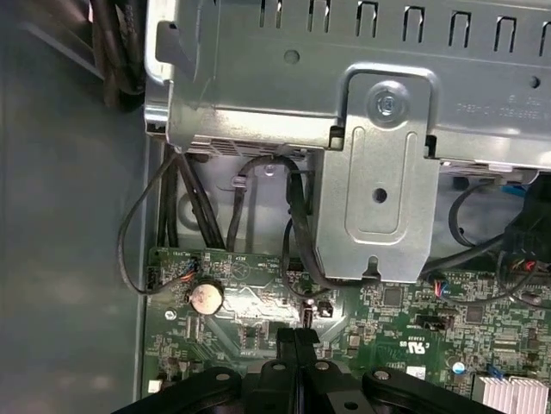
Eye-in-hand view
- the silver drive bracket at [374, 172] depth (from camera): 14.0 cm
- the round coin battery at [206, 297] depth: 22.0 cm
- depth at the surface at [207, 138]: 14.2 cm
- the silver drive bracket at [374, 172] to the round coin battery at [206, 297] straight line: 13.7 cm
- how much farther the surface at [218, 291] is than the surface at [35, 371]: 10.2 cm
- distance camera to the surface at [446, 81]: 13.8 cm
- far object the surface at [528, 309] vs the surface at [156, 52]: the surface at [528, 309]
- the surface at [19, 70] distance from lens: 10.0 cm
